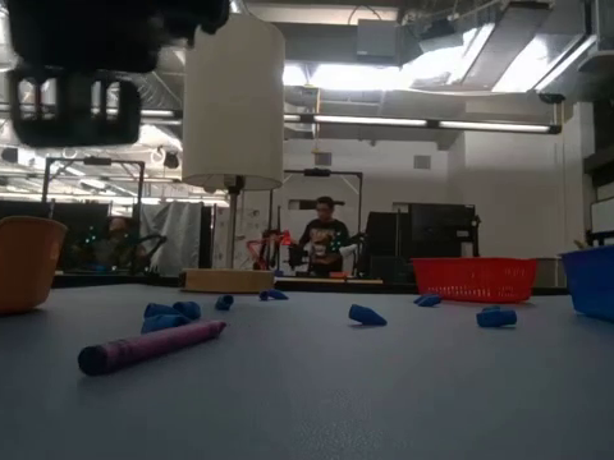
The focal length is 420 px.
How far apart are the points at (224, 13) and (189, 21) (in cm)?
2.0
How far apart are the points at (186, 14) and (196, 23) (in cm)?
0.8
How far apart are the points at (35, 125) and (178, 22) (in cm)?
9.4
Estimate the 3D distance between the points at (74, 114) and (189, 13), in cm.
8.3
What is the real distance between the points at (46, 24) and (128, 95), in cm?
7.3
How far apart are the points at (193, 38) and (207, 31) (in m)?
0.011
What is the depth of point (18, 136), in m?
0.191
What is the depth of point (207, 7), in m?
0.234
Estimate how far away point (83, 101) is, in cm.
20.7
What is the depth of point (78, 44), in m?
0.179
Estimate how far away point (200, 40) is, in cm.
25.2
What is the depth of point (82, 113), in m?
0.209
